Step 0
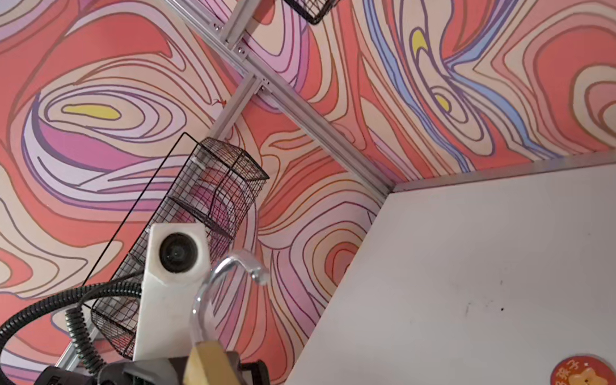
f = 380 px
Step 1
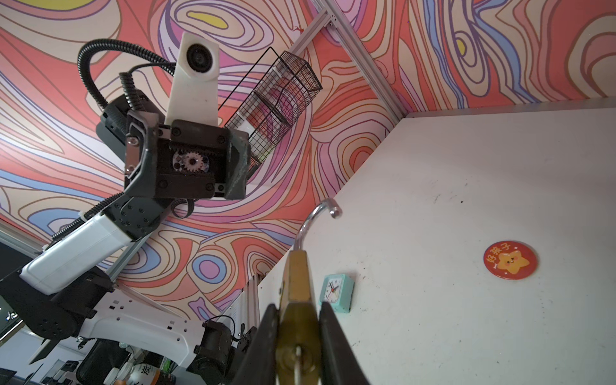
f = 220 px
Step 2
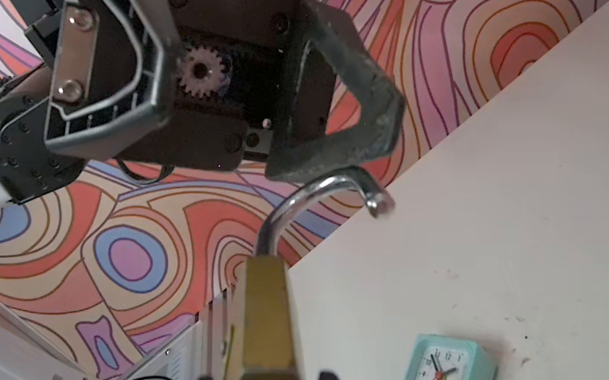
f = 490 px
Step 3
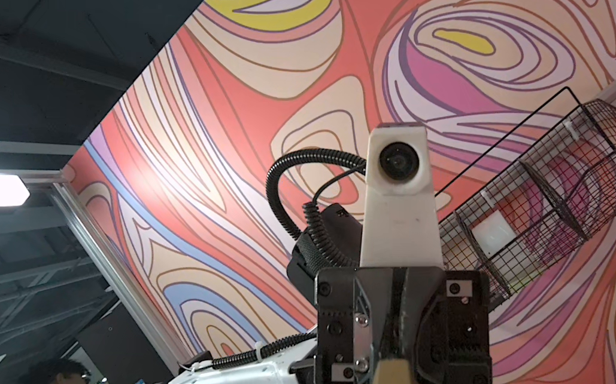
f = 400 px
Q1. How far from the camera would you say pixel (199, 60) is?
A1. 81.4 cm.

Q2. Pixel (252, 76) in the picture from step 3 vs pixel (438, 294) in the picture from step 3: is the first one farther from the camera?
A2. Yep.

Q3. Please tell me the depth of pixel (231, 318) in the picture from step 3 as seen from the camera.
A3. 81.3 cm.

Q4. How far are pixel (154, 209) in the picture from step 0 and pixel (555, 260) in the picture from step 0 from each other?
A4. 61.8 cm.

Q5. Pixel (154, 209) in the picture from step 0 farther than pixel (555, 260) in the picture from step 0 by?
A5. 20.8 cm.

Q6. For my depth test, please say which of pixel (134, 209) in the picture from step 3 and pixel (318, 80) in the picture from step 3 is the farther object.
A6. Pixel (134, 209) in the picture from step 3.

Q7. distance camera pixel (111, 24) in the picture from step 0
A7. 70.6 cm.

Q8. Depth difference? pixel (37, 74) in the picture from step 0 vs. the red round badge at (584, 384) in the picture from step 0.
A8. 25.8 cm.

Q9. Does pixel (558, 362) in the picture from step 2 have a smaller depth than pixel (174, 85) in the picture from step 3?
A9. Yep.

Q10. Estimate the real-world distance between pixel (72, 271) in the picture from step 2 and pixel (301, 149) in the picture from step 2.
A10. 68.8 cm.

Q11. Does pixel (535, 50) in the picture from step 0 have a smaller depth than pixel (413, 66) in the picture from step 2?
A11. Yep.

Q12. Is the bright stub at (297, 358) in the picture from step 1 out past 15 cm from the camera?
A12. Nope.

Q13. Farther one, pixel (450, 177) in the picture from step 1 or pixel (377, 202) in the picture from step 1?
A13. Pixel (377, 202) in the picture from step 1.

